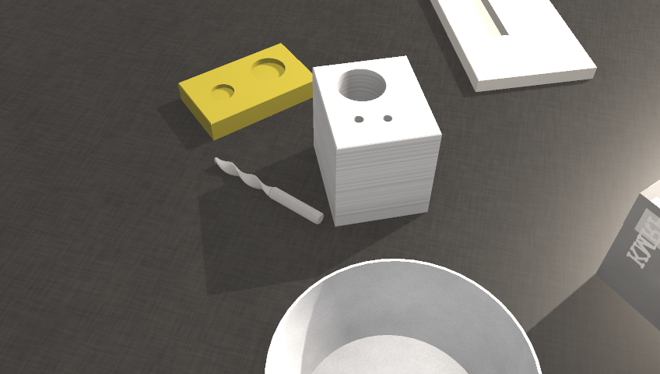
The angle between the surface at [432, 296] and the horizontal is 81 deg.
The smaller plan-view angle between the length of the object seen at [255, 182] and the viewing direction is 55 deg.
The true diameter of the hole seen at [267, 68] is 1 inch.
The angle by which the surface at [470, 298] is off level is 85 deg.
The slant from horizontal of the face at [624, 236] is 90 deg.
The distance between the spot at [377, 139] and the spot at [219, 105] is 5 inches.
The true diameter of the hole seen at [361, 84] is 1 inch.
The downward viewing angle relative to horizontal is 49 deg.
